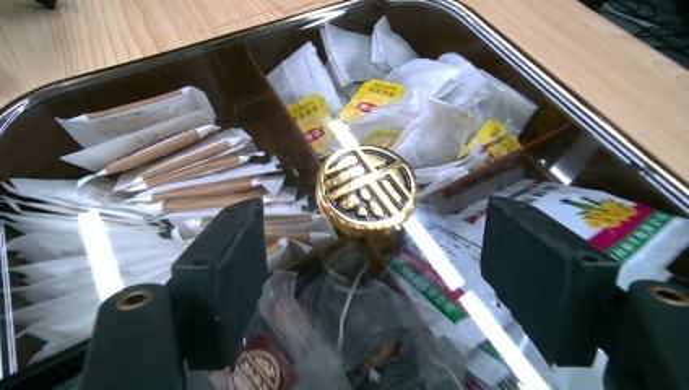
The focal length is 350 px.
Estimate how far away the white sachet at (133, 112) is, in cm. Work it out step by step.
Real size ≈ 1.3 cm
Edge pixels: (131, 102), (138, 129)
Size in pixels = sqrt((138 - 131)^2 + (129 - 102)^2) = 28 px
Depth = focal length * real size / size in pixels = 350 * 1.3 / 28 = 16.2 cm
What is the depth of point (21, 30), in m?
0.276
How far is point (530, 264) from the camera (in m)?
0.079
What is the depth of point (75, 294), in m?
0.122
